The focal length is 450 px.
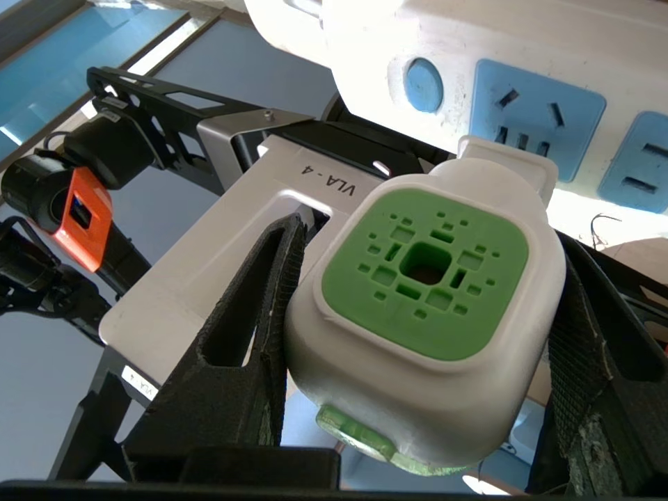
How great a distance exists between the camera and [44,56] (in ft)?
6.43

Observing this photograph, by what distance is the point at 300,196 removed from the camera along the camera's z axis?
440 millimetres

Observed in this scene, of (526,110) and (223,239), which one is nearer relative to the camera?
(526,110)

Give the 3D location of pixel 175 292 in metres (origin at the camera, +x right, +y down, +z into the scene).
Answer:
(-0.133, 0.035, 0.389)

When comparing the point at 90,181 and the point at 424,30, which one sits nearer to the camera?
the point at 424,30

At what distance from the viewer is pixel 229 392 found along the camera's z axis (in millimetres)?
80

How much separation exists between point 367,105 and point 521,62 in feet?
0.21

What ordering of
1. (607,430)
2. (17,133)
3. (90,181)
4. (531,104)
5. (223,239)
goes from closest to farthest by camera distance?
(607,430) → (531,104) → (223,239) → (90,181) → (17,133)

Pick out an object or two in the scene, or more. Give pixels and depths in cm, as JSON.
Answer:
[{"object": "strip", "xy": [627, 63], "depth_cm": 10.3}]

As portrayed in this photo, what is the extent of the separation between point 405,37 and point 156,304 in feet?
1.04

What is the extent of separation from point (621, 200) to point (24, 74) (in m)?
2.34

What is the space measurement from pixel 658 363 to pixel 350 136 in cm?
42.0

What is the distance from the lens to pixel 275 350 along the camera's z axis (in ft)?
0.31

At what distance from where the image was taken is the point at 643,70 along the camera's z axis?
0.10 meters

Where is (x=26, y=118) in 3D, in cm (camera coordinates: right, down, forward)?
(-117.0, -50.4, 181.2)

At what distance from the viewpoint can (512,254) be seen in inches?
3.63

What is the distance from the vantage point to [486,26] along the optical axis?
0.12 metres

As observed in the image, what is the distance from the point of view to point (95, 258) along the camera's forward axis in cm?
63.7
